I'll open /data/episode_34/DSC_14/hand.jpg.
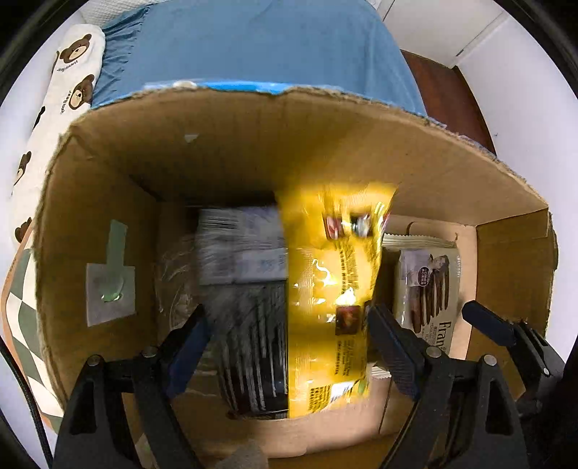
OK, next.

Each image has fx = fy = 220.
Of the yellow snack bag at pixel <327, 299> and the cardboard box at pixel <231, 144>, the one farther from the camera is the yellow snack bag.
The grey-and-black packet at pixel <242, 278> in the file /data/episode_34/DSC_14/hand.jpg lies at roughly 5 inches from the camera.
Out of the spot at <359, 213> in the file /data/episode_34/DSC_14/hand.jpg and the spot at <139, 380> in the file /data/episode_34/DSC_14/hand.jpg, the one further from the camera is the spot at <359, 213> in the file /data/episode_34/DSC_14/hand.jpg.
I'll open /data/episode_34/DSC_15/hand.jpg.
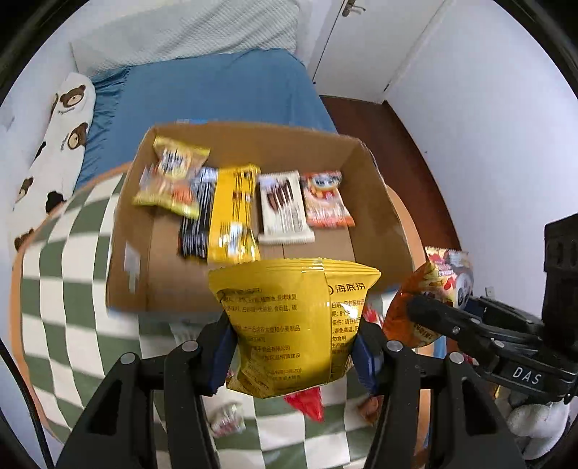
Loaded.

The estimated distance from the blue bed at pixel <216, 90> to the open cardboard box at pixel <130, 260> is 38 inches.
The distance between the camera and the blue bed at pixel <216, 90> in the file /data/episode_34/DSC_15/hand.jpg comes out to 32 inches.
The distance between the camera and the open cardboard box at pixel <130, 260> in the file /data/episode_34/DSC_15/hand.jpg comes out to 9 inches.
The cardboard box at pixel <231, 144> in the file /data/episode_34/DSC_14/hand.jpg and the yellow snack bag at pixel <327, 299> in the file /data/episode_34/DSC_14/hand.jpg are 4 inches apart.
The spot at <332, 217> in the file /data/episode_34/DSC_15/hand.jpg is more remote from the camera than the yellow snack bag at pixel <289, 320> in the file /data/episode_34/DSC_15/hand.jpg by 10 inches.
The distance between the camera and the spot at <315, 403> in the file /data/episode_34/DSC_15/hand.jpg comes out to 10 inches.
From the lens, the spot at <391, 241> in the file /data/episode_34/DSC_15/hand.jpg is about 11 inches away.
